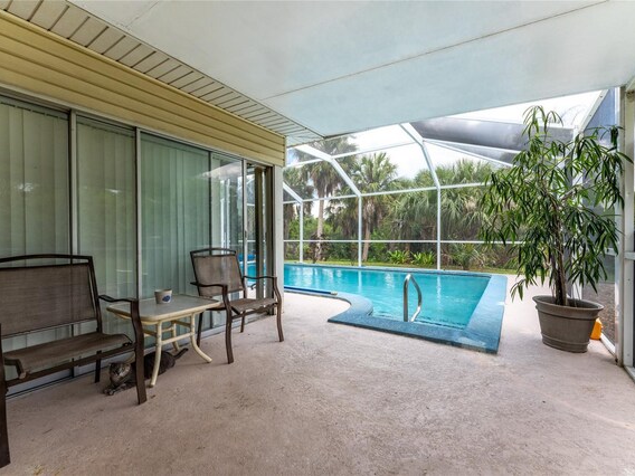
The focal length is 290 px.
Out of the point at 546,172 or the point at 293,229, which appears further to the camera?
the point at 293,229

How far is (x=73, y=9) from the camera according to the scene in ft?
6.45

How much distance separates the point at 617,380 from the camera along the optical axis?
233 cm

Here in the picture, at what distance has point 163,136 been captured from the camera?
10.1ft

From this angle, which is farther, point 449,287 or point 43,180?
point 449,287

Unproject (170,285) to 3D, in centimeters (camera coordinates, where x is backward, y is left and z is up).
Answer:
(-319, 160, -52)

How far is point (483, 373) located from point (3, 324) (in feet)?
11.6

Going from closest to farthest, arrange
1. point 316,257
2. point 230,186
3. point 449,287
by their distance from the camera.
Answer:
point 230,186 < point 449,287 < point 316,257

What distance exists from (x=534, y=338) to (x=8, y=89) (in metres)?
5.27

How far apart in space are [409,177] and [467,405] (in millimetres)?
11942

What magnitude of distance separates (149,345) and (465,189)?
34.8 feet

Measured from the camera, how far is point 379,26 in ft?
6.64

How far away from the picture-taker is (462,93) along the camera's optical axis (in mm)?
3022

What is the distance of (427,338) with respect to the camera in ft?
10.7

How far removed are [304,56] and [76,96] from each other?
1858 mm

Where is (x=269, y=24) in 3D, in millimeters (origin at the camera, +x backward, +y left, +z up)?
(-2016, 326, 1478)

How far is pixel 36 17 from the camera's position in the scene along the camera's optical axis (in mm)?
2044

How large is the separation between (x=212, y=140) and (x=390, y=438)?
132 inches

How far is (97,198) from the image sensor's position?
2613 millimetres

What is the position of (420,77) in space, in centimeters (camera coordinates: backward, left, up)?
(-270, -96, 149)

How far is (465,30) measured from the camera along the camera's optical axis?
6.75 ft

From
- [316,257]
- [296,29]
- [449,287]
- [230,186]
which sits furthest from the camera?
[316,257]

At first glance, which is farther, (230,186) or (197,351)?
(230,186)
